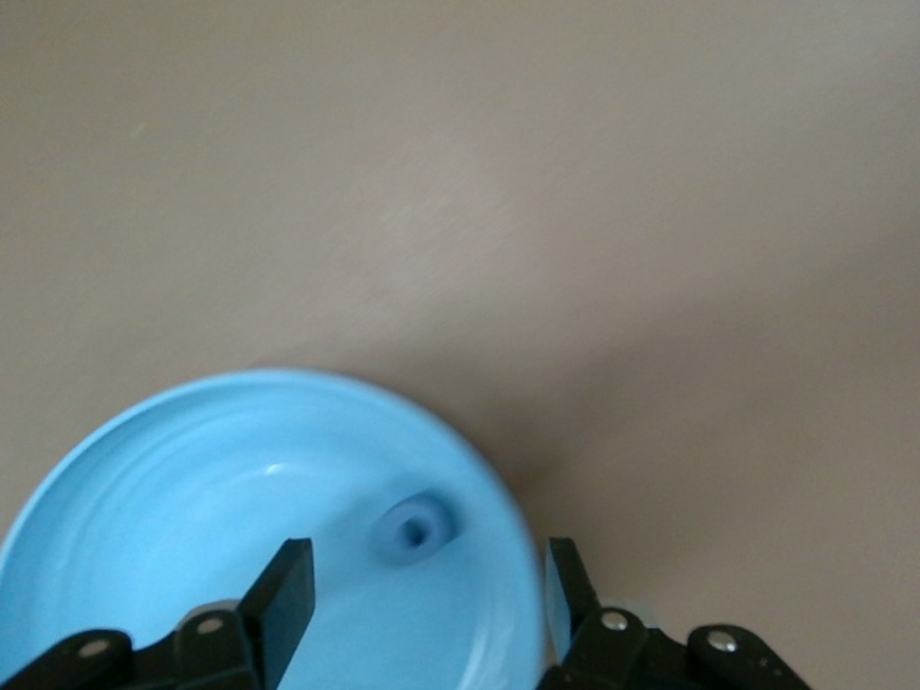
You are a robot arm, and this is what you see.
the blue plate at x=174, y=475 left or right of hand: Left
forward fingertip travel left to the blue plate at x=174, y=475: 49 millimeters
gripper-frame up/down to the blue plate at x=174, y=475: 11 millimeters up
